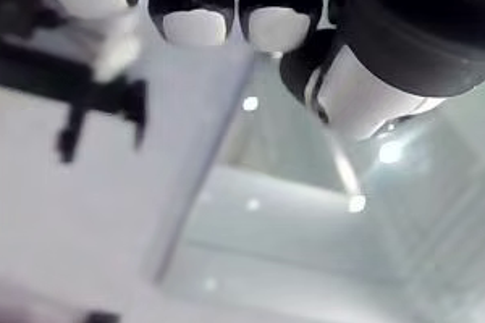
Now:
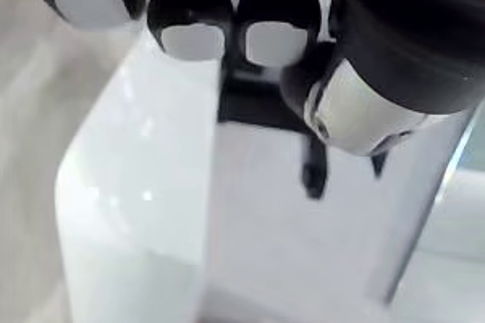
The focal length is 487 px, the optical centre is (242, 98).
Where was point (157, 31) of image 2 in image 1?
on the gripper
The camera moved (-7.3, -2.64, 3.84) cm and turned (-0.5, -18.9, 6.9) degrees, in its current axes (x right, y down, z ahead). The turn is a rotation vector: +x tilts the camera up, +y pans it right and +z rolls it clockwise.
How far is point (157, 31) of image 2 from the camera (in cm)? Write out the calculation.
In image 1: it moves with the camera, so can't triangulate
Depth by eye ~ 10.7 cm
